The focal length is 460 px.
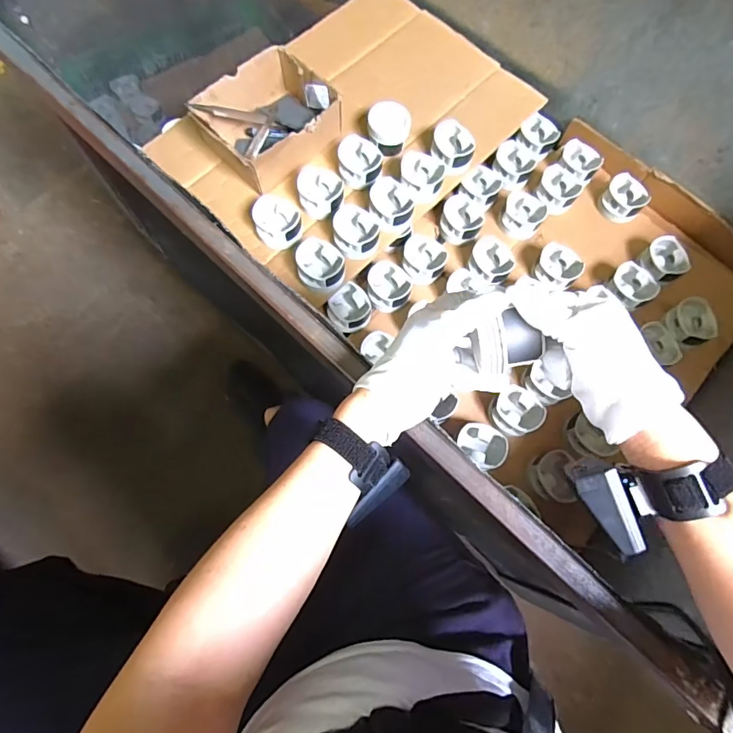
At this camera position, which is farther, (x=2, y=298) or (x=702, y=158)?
(x=2, y=298)

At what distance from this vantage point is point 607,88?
82.2cm

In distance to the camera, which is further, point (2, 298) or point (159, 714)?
point (2, 298)

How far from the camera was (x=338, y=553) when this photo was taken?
1.503 ft

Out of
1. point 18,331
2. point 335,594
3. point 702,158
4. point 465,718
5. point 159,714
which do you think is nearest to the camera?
point 159,714

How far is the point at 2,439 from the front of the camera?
40.46 inches

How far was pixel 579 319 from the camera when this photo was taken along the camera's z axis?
343mm

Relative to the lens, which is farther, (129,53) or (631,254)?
(631,254)

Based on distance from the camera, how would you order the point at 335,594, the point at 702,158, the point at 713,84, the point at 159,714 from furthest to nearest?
the point at 702,158 → the point at 713,84 → the point at 335,594 → the point at 159,714

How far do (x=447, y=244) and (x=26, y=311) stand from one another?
1.01 metres

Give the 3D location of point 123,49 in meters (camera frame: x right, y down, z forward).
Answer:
(-0.391, -0.511, 0.739)

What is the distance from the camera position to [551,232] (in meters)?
0.92

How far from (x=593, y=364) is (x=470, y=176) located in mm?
641

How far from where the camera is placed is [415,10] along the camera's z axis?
37.34 inches

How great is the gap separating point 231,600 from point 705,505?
1.009 ft

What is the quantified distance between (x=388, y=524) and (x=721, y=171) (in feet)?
2.68

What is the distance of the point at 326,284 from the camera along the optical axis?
0.73m

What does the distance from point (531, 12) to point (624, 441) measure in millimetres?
836

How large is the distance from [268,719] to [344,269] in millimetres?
595

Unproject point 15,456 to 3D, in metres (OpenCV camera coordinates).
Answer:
(-0.787, 0.203, 1.028)

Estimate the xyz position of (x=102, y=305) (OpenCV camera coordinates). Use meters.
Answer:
(-0.655, -0.151, 1.139)

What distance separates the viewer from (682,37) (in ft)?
2.27

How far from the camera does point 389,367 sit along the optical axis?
0.35 meters
